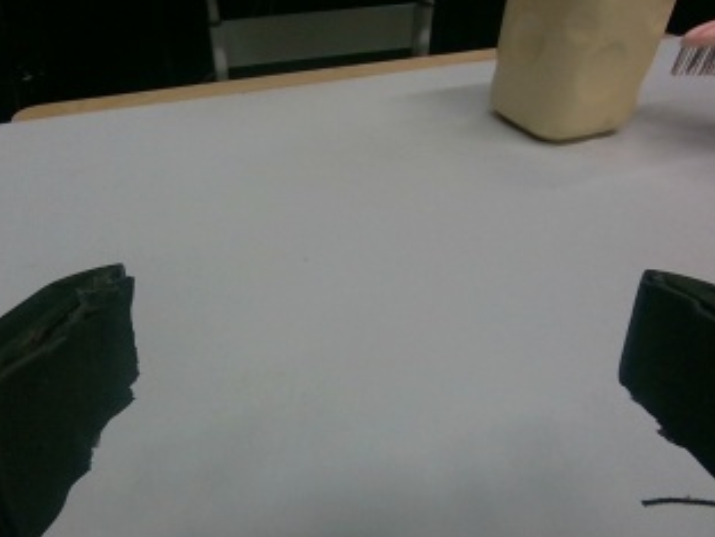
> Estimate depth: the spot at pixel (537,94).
34.4 cm
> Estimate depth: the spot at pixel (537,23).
32.7 cm
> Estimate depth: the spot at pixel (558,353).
20.4 cm
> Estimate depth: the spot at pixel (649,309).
8.8 cm
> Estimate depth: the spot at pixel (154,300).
21.7 cm
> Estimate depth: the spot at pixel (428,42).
179.5 cm
